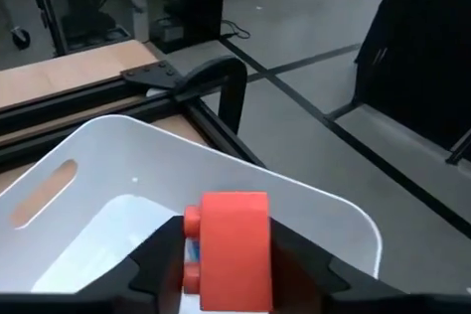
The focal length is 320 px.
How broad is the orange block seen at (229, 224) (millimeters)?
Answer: about 19 mm
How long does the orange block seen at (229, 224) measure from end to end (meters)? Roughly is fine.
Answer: about 0.03 m
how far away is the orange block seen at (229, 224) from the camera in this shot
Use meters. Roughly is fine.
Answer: about 0.09 m
